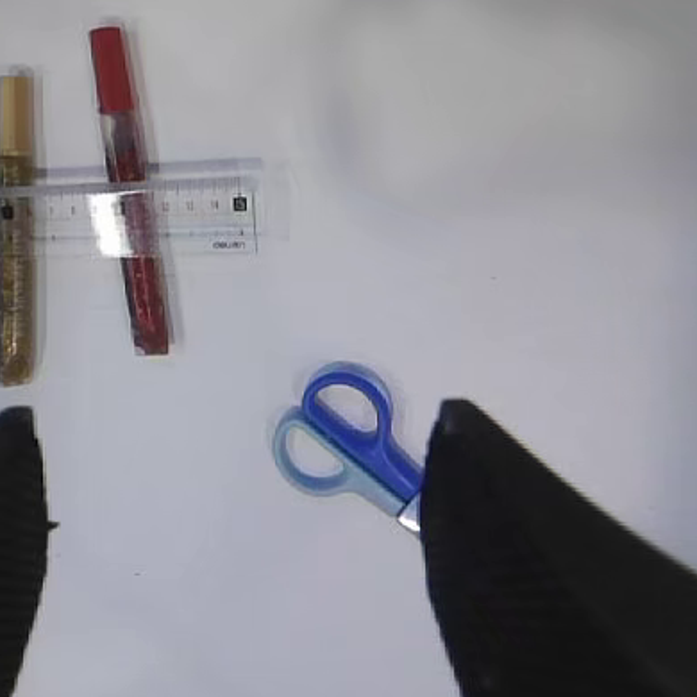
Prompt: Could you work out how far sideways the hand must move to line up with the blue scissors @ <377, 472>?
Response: Right by 5.9 centimeters

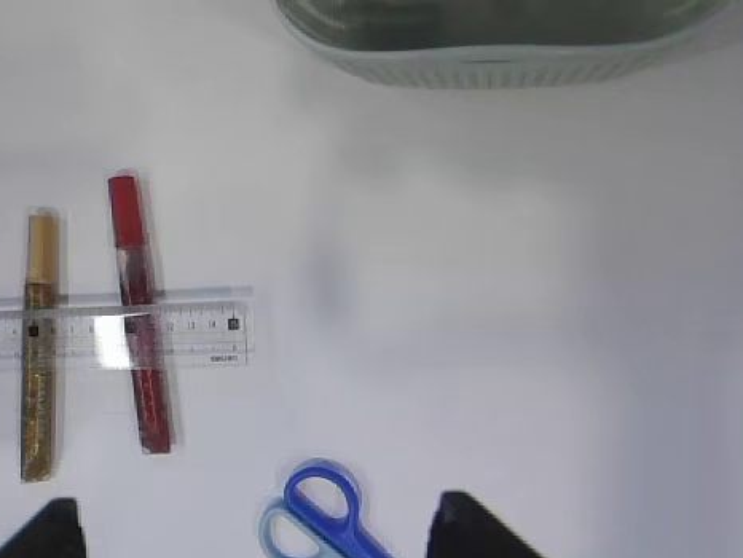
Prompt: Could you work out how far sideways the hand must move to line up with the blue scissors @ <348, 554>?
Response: Right by 4.6 centimeters

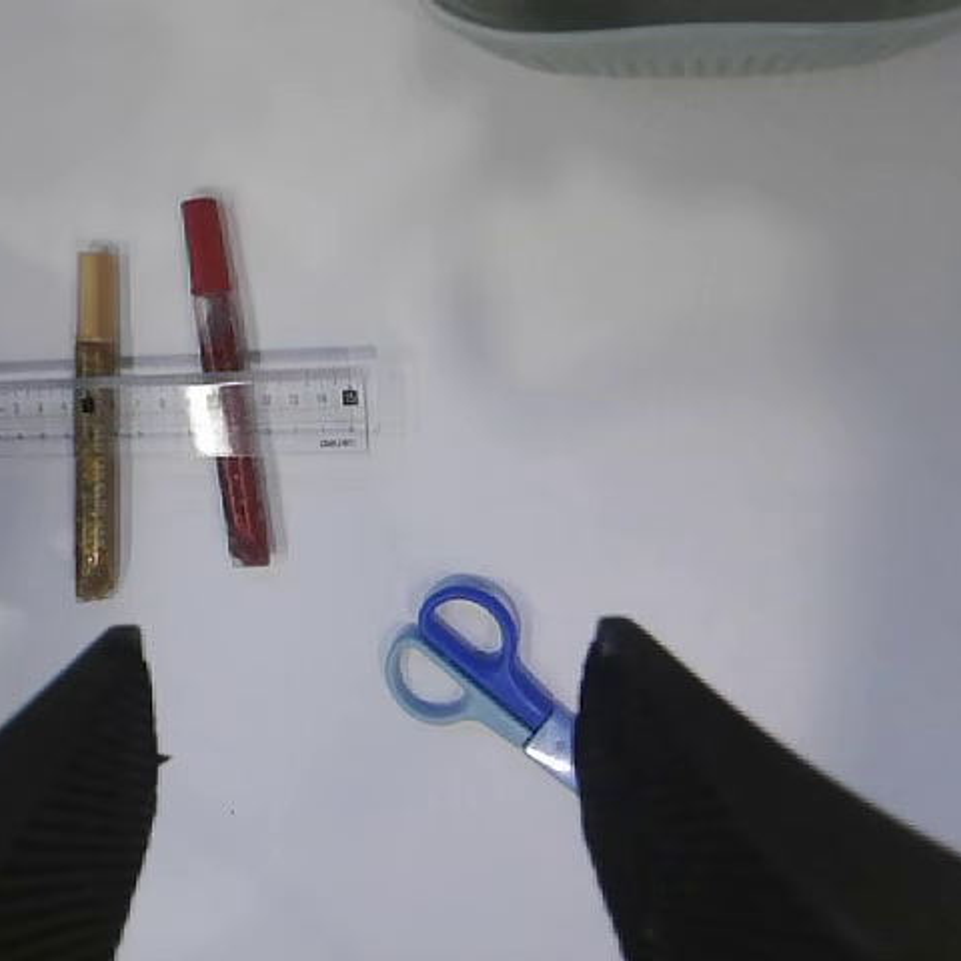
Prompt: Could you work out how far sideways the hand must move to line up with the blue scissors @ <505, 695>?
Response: Right by 5.2 centimeters

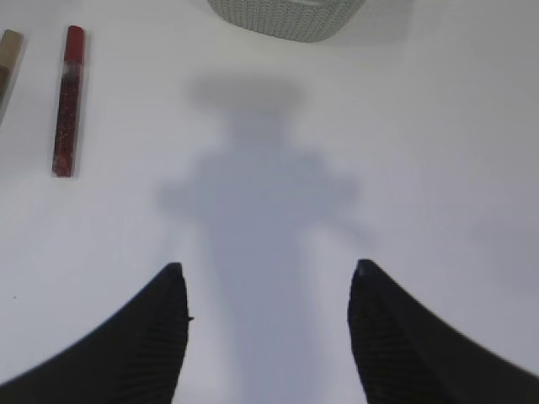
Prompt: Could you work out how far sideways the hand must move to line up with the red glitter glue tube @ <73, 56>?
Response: Left by 15.7 centimeters

